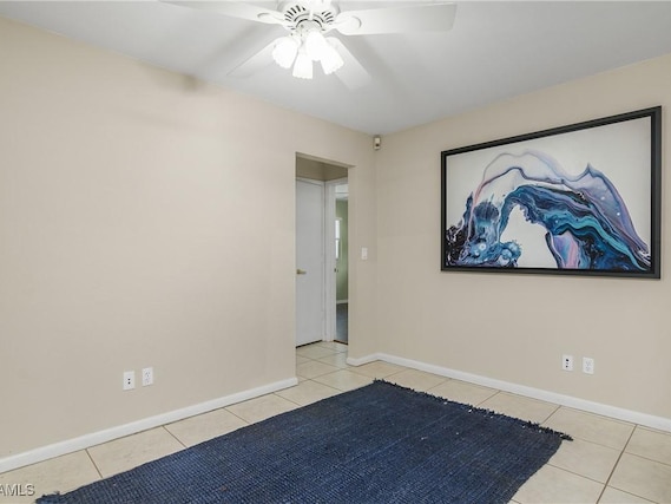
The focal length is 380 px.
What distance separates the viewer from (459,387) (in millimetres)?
3350

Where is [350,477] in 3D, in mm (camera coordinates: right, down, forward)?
(80, 1198, 2005)

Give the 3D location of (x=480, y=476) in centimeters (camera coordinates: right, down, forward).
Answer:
(77, 119, 202)

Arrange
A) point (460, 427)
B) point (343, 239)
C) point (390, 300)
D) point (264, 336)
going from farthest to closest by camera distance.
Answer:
point (343, 239) > point (390, 300) > point (264, 336) > point (460, 427)

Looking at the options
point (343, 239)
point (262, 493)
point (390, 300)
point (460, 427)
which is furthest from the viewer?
point (343, 239)

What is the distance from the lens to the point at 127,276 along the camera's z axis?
2.45m

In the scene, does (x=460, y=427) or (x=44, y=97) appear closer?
(x=44, y=97)

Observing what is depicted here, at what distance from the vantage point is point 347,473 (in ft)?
6.68

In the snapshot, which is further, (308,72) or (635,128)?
(635,128)

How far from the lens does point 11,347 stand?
6.72 ft

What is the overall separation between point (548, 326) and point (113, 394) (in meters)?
3.20

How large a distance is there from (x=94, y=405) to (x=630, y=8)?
12.4 feet

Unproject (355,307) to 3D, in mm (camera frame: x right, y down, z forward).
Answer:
(215, 600, 4082)

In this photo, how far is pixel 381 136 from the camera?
4.19 metres

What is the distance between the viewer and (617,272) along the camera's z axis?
8.73 feet

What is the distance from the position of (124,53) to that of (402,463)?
9.98 ft

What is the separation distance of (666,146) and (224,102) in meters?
3.11

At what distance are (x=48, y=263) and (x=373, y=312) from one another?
298 cm

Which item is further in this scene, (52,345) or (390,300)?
(390,300)

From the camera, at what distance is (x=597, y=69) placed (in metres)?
2.69

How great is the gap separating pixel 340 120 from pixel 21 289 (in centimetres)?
283

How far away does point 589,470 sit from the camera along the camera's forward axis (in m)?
2.08

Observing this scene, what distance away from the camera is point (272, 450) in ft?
7.40
